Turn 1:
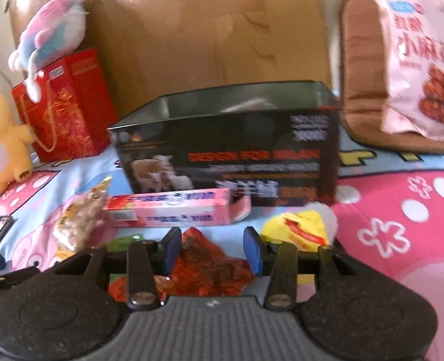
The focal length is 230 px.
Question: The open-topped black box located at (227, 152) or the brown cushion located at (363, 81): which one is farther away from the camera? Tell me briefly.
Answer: The brown cushion, it's more distant.

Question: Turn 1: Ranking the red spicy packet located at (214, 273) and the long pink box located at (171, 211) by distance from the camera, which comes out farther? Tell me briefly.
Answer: the long pink box

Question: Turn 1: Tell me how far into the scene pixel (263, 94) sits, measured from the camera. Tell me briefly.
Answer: Its depth is about 25.4 cm.

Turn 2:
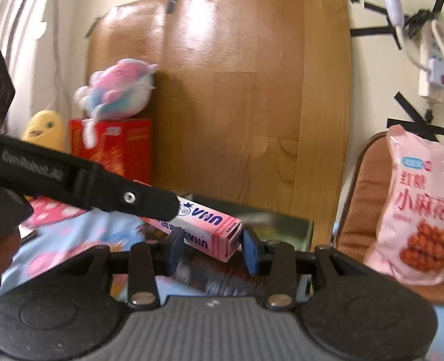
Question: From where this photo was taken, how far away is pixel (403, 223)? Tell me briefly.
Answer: Around 25.7 cm.

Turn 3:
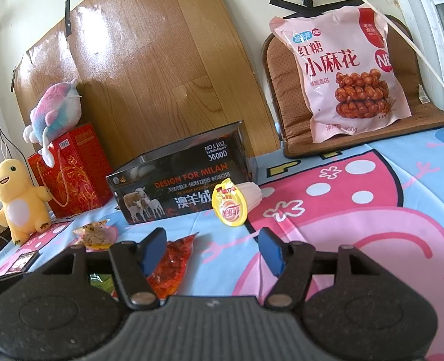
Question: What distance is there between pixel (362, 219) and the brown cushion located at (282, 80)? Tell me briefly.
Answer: Roughly 33.2 cm.

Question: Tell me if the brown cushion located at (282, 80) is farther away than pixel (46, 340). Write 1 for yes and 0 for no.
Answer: 1

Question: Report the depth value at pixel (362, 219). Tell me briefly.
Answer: Around 16.8 cm.

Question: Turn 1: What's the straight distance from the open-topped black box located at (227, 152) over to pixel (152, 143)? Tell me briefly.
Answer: They're about 6.3 cm apart.

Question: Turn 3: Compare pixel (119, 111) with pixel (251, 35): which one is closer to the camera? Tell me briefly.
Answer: Going with pixel (251, 35).

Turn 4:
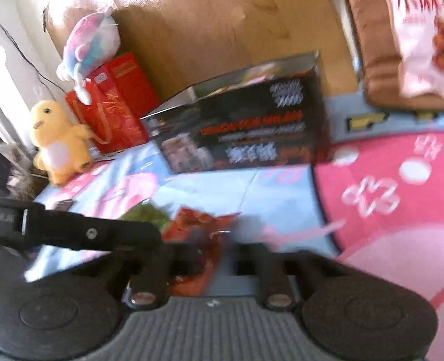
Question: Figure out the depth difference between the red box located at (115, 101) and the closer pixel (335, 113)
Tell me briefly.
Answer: My estimate is 16.0 cm.

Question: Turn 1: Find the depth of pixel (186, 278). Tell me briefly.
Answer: 13.4 cm, roughly.

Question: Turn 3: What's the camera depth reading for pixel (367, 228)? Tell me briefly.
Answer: Looks like 15.7 cm.

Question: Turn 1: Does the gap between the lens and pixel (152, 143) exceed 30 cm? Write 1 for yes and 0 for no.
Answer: 0

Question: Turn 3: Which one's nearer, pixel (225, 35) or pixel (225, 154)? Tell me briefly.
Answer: Pixel (225, 154) is closer.

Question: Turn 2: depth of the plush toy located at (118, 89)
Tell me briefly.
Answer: Roughly 39.0 cm.

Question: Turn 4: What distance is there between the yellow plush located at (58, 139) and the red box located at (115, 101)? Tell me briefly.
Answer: Straight line: 18.7 cm.

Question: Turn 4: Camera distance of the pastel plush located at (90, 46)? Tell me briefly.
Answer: I'd say 35.4 cm.

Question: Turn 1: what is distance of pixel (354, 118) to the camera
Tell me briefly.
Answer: About 31.4 cm.

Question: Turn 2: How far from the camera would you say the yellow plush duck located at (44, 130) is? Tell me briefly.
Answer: Its depth is about 38.9 cm.

